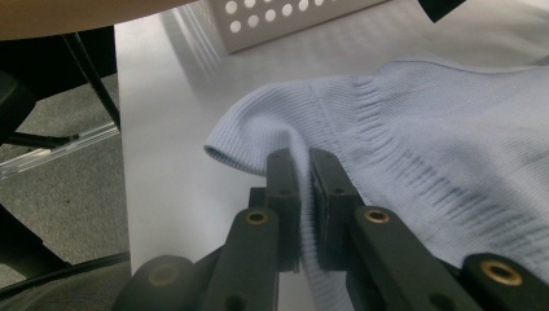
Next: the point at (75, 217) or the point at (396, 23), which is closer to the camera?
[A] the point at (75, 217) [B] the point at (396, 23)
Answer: B
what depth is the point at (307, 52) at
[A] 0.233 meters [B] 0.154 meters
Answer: A
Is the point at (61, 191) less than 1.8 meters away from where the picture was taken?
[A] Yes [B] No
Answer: A
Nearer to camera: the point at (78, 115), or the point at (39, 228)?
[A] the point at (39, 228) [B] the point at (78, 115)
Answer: A
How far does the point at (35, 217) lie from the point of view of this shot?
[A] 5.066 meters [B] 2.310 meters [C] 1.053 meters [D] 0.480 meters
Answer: C
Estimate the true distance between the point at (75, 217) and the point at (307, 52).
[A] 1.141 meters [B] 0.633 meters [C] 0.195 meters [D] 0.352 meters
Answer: A
